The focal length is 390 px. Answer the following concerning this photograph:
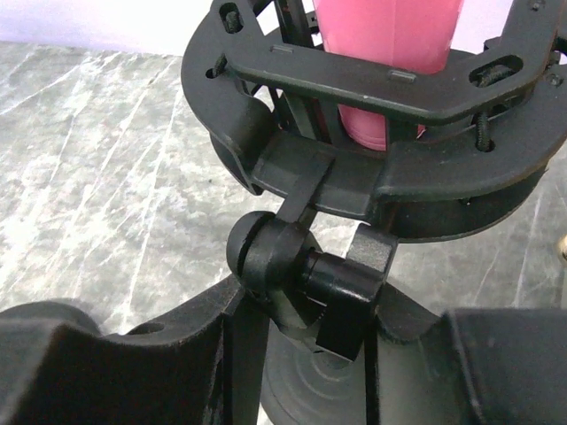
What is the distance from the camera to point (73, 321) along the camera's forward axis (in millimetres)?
279

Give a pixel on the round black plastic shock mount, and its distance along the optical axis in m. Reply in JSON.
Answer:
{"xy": [280, 169], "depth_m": 0.112}

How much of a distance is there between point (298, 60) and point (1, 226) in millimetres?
350

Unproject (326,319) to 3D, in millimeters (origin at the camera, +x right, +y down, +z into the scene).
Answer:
(11, 26, 95)

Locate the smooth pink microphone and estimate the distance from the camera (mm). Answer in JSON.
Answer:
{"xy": [386, 53], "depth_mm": 92}

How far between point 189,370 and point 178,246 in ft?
0.819

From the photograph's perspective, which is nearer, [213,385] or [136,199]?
[213,385]

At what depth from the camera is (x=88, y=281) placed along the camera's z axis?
307mm

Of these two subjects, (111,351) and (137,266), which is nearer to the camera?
(111,351)

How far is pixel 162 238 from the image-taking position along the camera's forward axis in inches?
12.23

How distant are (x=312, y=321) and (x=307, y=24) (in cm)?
9.1

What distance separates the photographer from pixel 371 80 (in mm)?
89

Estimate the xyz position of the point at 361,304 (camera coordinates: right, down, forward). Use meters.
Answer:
(0.018, 0.021, 0.089)

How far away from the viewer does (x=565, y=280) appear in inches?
8.73

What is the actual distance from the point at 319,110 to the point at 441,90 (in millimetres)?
37

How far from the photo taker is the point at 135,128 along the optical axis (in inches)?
14.56

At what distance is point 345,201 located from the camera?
102 mm

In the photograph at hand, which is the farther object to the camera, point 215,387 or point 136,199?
point 136,199

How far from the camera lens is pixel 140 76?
0.401 m
